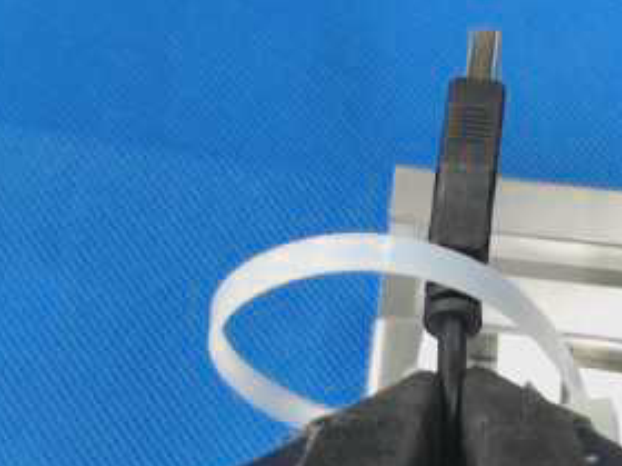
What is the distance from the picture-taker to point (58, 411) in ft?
0.78

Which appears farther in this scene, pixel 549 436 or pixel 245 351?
pixel 245 351

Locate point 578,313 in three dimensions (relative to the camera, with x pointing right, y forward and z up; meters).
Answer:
(0.040, 0.213, -0.012)

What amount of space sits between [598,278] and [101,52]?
110 millimetres

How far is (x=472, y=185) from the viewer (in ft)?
0.53

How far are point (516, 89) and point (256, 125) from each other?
5.0cm

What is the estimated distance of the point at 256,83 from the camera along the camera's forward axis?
27.4 cm

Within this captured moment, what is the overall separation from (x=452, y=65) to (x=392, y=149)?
2.3 centimetres

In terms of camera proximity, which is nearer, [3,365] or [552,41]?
[3,365]

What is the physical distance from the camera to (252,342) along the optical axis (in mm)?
243

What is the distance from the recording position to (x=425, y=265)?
15.3 centimetres

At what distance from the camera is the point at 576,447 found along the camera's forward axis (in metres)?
0.12

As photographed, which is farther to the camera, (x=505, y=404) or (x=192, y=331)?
(x=192, y=331)

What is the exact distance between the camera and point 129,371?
0.24 metres

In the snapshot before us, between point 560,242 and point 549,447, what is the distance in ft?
0.35

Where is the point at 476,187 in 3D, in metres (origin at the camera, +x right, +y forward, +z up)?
(0.018, 0.161, 0.005)

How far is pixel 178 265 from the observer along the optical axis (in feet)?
0.83

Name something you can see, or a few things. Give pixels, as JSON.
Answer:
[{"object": "wire", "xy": [472, 149]}]
